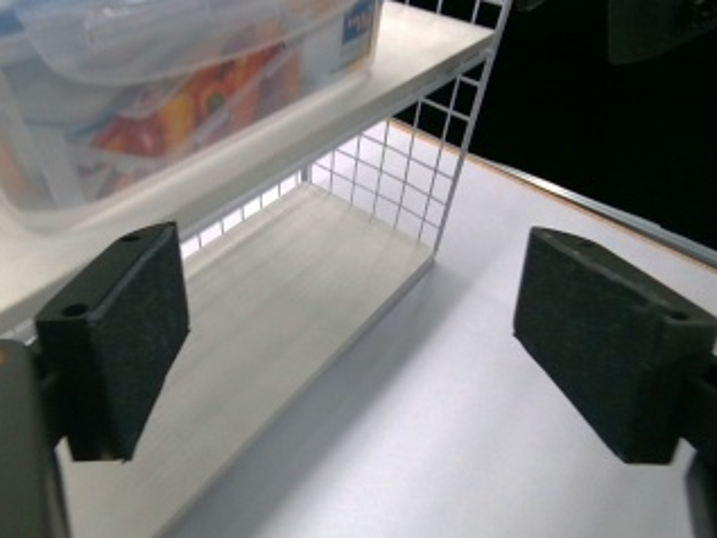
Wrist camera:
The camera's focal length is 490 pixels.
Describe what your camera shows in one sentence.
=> Two black gripper fingers are held open in front of a white shelf rack with wire grid sides, with a clear container of colourful items on the upper shelf and an empty lower shelf standing on a white surface.
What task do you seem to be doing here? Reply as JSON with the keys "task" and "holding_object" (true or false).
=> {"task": "reaching toward a shelf rack with an open gripper", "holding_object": false}
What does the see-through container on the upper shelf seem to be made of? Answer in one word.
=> Plastic
How far back from the lens is point column 586, row 294?
=> 9.3 centimeters.
Estimate how far from the lens the large box @ column 121, row 100 is.
=> 13.7 centimeters.
